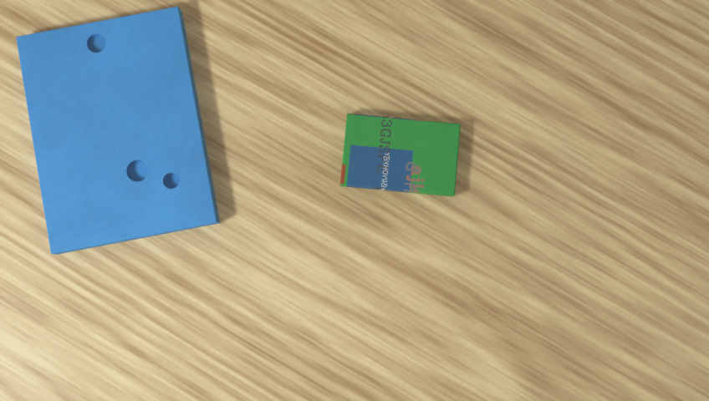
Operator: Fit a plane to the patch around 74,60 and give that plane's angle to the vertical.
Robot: 90°
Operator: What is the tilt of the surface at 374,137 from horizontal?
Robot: 0°
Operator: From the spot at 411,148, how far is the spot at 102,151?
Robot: 21 cm
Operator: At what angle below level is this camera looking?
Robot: 85°
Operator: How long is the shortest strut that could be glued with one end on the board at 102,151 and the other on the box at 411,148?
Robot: 8 cm
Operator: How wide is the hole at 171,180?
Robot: 1 cm
